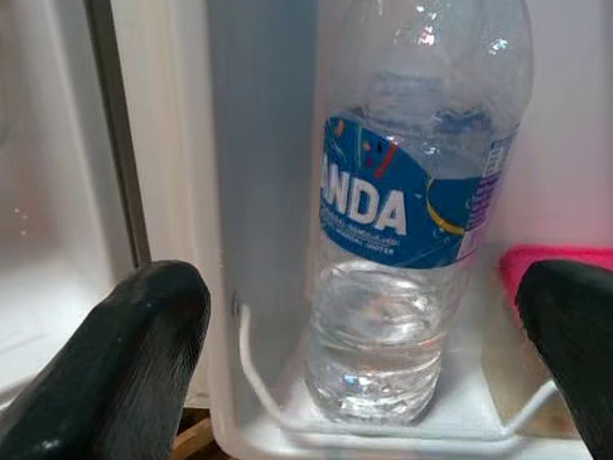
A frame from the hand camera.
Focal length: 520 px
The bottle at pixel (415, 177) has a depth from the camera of 14.9 cm.
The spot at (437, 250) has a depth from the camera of 16.6 cm.
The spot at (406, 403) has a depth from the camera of 21.0 cm.
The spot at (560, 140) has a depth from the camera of 19.7 cm.
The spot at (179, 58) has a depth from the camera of 13.7 cm.
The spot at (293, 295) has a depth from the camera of 21.7 cm.
